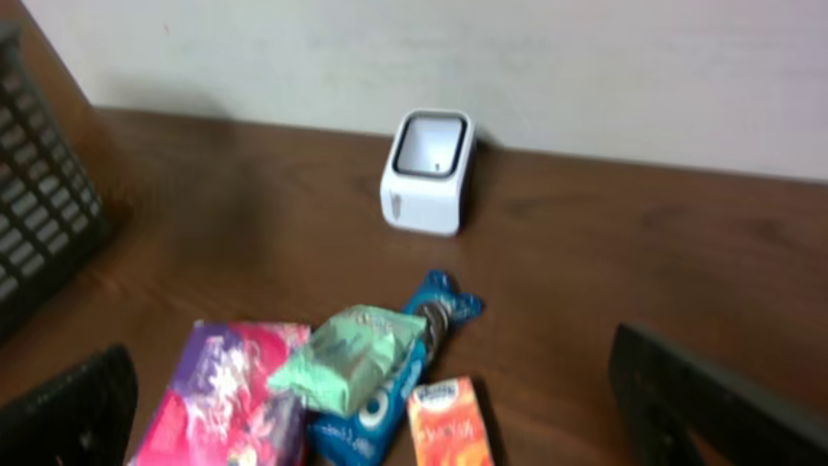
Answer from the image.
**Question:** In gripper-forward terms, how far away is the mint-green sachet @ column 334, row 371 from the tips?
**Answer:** 190 millimetres.

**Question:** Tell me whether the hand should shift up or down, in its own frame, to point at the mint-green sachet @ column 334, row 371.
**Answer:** Down.

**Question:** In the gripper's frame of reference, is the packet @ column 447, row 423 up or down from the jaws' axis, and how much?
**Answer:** Down by 216 millimetres.

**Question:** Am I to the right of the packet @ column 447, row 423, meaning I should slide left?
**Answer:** No.

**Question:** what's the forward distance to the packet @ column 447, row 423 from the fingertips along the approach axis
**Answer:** 173 millimetres.

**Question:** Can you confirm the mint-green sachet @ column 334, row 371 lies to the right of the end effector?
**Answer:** No.

